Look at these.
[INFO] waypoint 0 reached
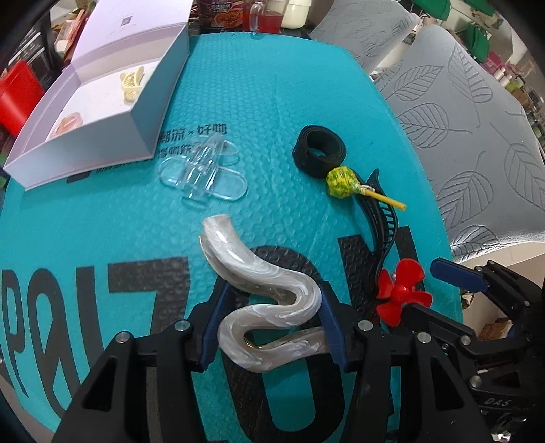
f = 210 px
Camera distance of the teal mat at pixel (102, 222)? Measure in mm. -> 134 mm
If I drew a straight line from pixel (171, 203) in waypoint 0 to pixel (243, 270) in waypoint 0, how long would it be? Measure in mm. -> 88 mm
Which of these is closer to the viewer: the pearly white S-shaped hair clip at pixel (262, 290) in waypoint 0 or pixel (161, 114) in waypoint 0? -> the pearly white S-shaped hair clip at pixel (262, 290) in waypoint 0
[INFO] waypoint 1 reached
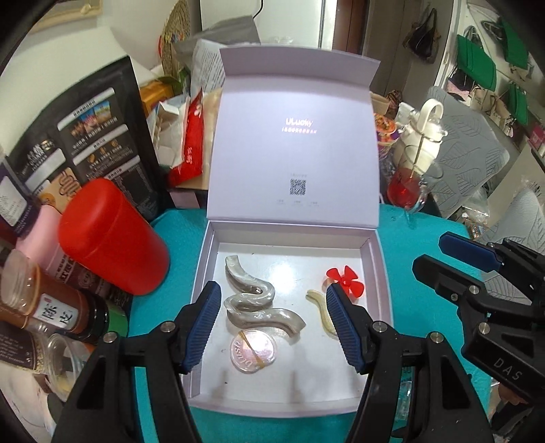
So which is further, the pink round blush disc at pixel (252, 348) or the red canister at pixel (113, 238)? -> the pink round blush disc
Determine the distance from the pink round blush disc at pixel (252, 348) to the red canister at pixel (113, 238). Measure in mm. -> 197 mm
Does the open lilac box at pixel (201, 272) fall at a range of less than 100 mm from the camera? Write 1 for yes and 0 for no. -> 0
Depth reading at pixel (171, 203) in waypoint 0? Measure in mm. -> 149 mm
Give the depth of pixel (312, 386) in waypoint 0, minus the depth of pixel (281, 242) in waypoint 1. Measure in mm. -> -170 mm
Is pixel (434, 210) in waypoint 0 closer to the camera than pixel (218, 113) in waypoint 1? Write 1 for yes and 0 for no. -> 1
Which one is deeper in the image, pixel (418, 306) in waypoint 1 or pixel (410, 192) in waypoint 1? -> pixel (410, 192) in waypoint 1
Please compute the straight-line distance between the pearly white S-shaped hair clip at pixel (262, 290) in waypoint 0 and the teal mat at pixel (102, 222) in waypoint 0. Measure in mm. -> 145 mm
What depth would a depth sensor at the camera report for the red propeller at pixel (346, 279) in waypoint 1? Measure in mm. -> 248 mm
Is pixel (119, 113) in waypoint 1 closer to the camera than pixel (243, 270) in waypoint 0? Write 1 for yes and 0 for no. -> 0
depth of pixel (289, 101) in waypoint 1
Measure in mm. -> 248 mm
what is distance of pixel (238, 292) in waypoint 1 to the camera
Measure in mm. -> 263 mm
